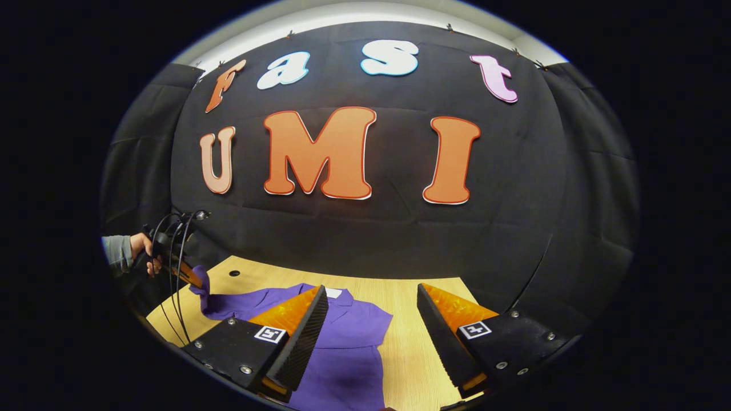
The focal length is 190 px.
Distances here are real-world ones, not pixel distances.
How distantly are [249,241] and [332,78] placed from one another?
77.2 centimetres

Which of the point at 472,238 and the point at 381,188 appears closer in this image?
the point at 381,188

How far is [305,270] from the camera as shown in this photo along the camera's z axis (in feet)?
2.351

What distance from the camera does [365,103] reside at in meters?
0.435

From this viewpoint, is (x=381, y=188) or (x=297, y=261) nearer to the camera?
(x=381, y=188)

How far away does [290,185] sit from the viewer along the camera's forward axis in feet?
1.788

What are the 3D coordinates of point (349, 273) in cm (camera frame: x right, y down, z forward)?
(-7.1, 29.2, 70.7)

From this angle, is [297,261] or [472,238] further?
[297,261]

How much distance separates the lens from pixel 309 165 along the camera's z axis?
1.684 ft

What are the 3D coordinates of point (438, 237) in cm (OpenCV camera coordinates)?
(25.5, 10.8, 60.5)

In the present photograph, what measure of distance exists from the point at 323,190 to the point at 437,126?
0.403 meters

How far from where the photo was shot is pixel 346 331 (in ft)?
1.296

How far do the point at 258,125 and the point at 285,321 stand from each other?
640mm

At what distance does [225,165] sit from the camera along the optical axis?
53.0cm

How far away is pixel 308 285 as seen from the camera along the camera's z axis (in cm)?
60.5

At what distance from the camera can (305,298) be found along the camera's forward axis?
12.0cm

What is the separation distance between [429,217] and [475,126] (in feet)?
1.218

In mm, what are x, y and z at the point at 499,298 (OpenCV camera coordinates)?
(697, 518, 660)

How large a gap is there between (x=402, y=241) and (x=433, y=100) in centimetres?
53.0

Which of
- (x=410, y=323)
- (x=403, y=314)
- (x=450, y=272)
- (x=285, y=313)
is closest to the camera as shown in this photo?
(x=285, y=313)

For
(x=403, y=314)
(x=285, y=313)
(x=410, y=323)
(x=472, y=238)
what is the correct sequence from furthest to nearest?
1. (x=472, y=238)
2. (x=403, y=314)
3. (x=410, y=323)
4. (x=285, y=313)

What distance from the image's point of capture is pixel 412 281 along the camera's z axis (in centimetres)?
69.9

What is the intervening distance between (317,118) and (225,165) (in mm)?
422
